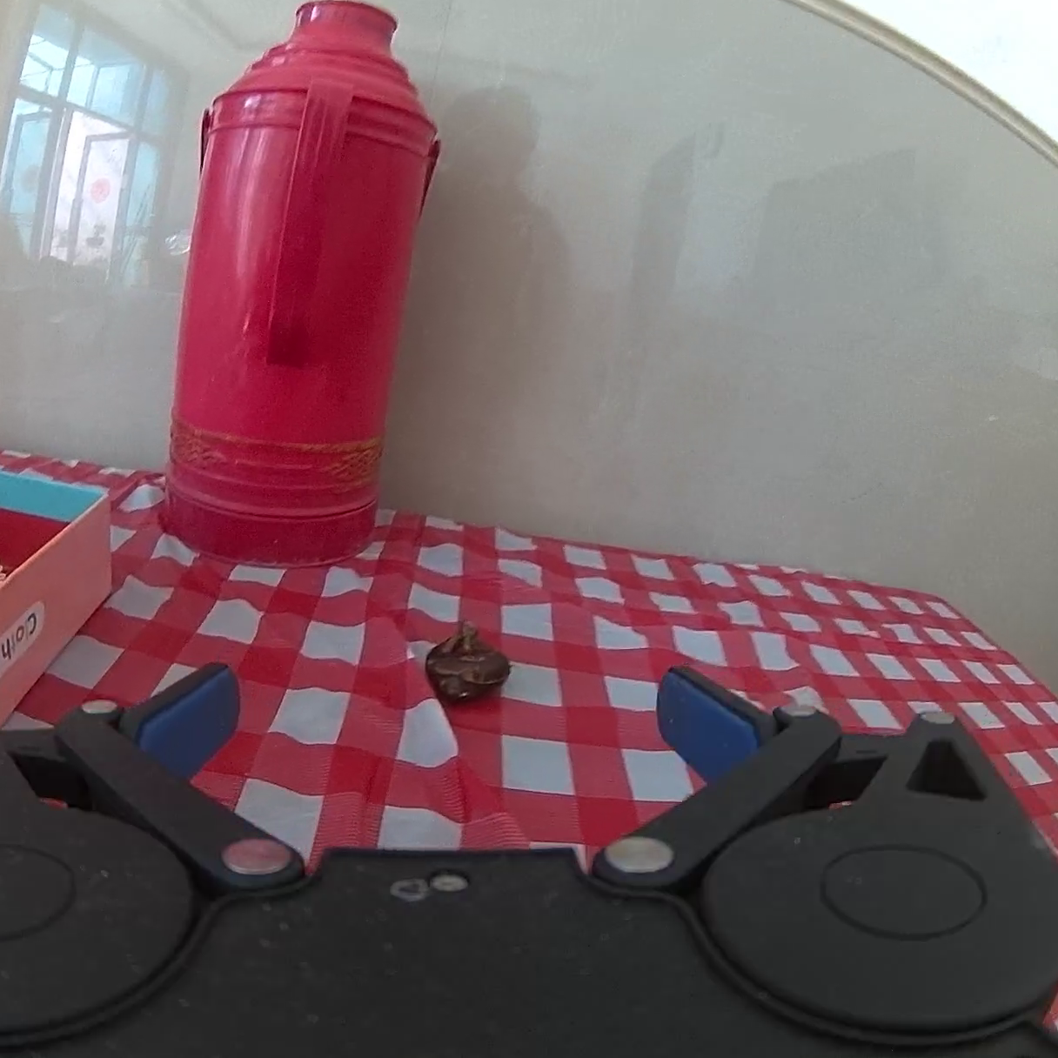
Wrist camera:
### Please report the distance between the lens and the tall red thermos.
About 32.6 cm

### I'd like to know the width of the small dark brown shrivelled fruit.
About 3.5 cm

### What's the distance from my viewpoint to the box?
About 22.2 cm

